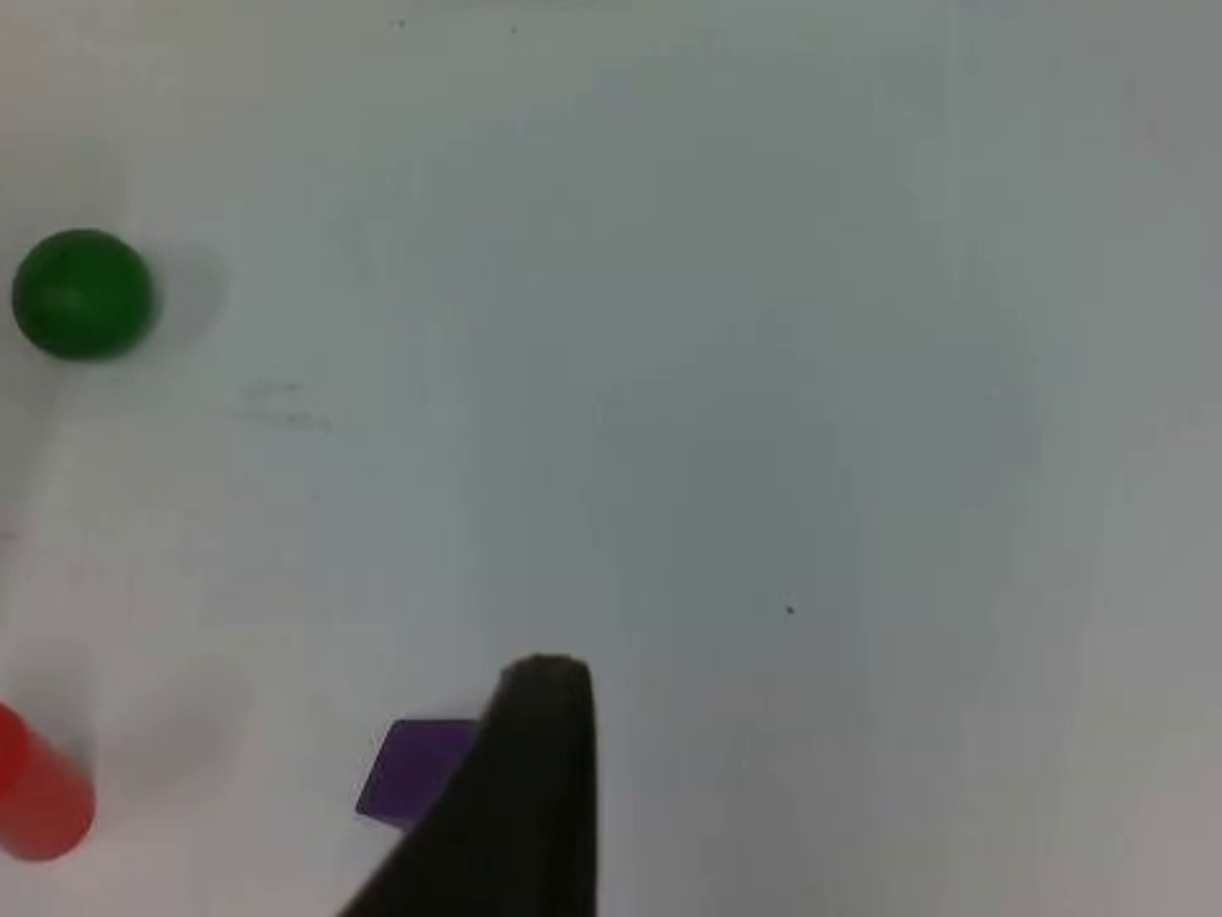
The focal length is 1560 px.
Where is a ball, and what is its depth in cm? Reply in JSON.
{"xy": [80, 295], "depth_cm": 51.4}
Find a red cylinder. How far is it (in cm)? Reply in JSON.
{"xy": [1, 779], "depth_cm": 40.5}
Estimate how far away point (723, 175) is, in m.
0.593
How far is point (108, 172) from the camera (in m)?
0.587
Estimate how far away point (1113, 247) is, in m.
0.579
